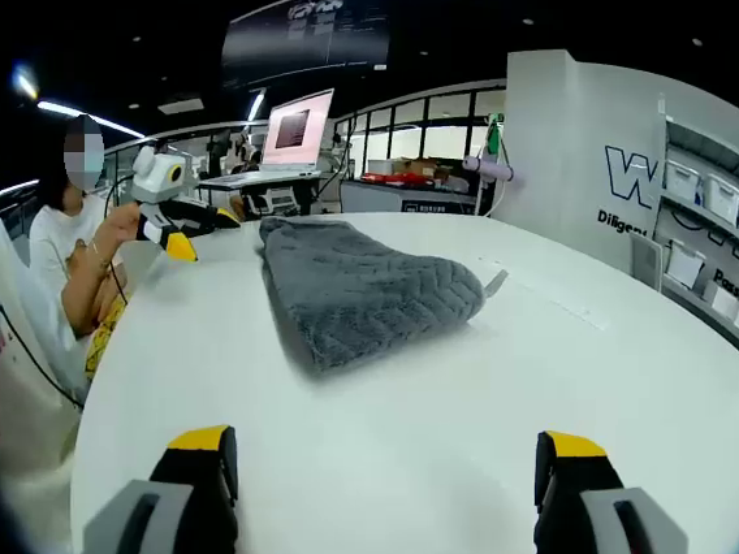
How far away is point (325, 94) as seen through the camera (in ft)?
2.00

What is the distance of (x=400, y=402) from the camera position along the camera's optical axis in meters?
0.18

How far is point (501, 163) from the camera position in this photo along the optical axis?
2.09 meters

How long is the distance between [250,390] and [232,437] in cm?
8.4

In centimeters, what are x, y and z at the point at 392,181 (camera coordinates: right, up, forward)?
(19.2, 85.2, 231.4)

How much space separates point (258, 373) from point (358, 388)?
3.02 inches

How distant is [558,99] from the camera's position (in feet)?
5.65

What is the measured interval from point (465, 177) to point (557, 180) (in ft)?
3.04

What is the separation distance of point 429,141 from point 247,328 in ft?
14.54

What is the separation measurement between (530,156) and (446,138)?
178.3 centimetres

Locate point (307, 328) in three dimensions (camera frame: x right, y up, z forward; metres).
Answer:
(-0.045, -0.036, 0.190)

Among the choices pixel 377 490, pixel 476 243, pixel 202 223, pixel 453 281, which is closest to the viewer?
pixel 377 490

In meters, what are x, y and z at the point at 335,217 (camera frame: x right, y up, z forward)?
(-0.088, 0.150, 0.675)

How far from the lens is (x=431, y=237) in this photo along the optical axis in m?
0.61

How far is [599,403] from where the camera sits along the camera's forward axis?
0.17 meters

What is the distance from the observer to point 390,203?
231.3 centimetres

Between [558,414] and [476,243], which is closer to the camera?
[558,414]

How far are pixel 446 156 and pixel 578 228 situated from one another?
91.37 inches

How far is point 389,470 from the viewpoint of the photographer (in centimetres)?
12.7

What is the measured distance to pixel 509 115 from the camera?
2191 mm

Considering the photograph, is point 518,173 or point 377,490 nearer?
point 377,490

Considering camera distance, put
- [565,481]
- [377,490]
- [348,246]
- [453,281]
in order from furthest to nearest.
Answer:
1. [348,246]
2. [453,281]
3. [377,490]
4. [565,481]

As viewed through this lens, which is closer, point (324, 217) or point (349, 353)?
point (349, 353)
